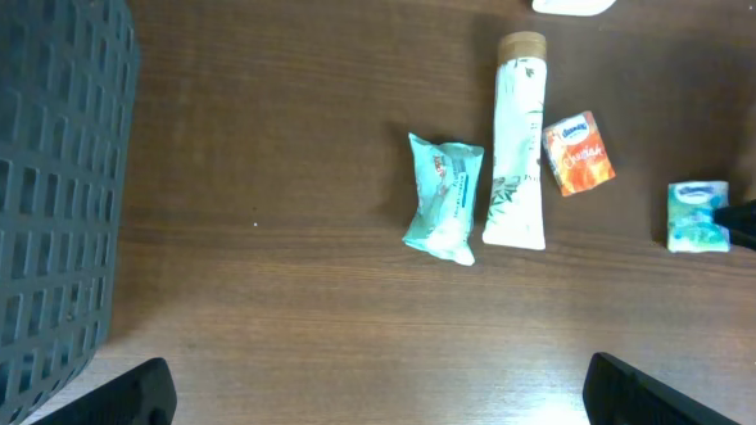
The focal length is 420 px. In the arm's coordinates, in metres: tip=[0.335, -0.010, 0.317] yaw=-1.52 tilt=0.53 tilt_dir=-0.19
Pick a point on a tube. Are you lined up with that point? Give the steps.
Tube: pixel (514, 230)
Going straight down, the gripper lands at: (337, 283)
Error right in the image ~ 0.167 m
Error up in the image ~ 0.053 m
Image right, in the arm's axes = (cos(yaw), sin(yaw)) = (cos(-1.52), sin(-1.52)) = (0.051, -0.999)
Image up, in the arm's axes = (-sin(yaw), cos(yaw)) = (0.999, 0.051)
Move = error right * image right + error up * image up = 0.167 * (0.051, -0.999) + 0.053 * (0.999, 0.051) = (0.061, -0.164) m
New position = tip + move = (0.335, -0.010) + (0.061, -0.164) = (0.396, -0.174) m
Distance to move = sqrt(0.061**2 + (-0.164)**2) = 0.175 m
Lined up (within 0.02 m)? 0.175 >= 0.02, so no
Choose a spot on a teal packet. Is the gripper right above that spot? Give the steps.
Teal packet: pixel (448, 162)
Going straight down, the gripper lands at: (337, 283)
Error right in the image ~ 0.099 m
Error up in the image ~ 0.115 m
Image right, in the arm's axes = (cos(yaw), sin(yaw)) = (cos(-1.52), sin(-1.52)) = (0.051, -0.999)
Image up, in the arm's axes = (-sin(yaw), cos(yaw)) = (0.999, 0.051)
Move = error right * image right + error up * image up = 0.099 * (0.051, -0.999) + 0.115 * (0.999, 0.051) = (0.120, -0.093) m
New position = tip + move = (0.335, -0.010) + (0.120, -0.093) = (0.455, -0.103) m
Distance to move = sqrt(0.120**2 + (-0.093)**2) = 0.152 m
Lined up (within 0.02 m)? 0.152 >= 0.02, so no
